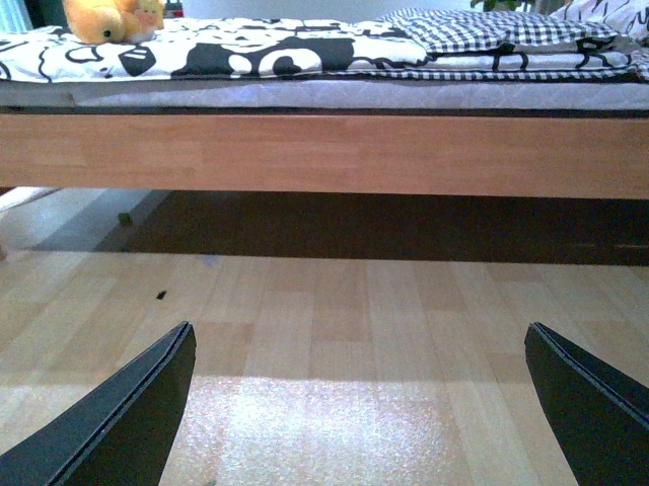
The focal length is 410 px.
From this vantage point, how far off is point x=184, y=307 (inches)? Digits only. 37.4
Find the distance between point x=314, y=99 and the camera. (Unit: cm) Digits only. 81.8
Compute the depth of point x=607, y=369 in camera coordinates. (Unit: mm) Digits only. 82
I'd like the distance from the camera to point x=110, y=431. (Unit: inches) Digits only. 2.7
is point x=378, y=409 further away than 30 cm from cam yes
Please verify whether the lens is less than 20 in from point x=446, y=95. no
